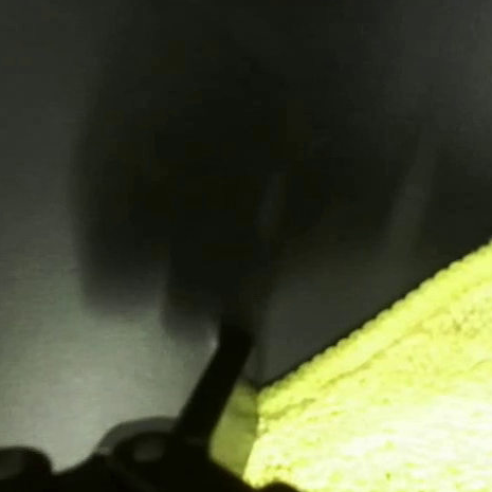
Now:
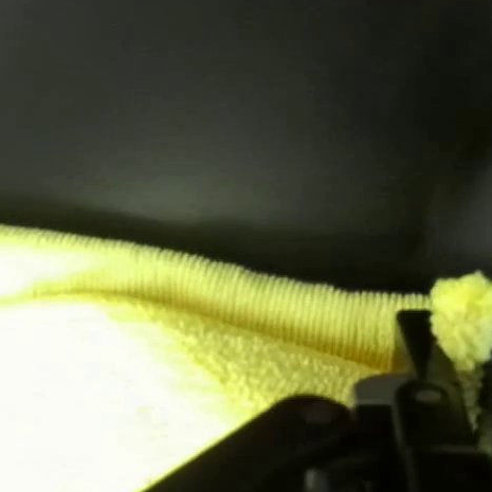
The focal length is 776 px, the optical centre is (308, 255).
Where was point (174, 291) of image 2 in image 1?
out of view
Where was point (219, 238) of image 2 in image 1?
out of view
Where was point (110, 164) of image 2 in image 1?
out of view
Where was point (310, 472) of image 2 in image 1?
on the gripper
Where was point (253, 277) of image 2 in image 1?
out of view
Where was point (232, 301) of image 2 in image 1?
out of view
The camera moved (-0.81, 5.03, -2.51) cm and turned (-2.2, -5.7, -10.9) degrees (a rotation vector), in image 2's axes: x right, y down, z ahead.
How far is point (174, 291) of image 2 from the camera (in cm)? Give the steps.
In image 1: out of view, so can't triangulate
Depth ~ 20.0 cm
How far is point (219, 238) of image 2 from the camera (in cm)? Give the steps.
In image 1: out of view, so can't triangulate
Depth ~ 20.4 cm
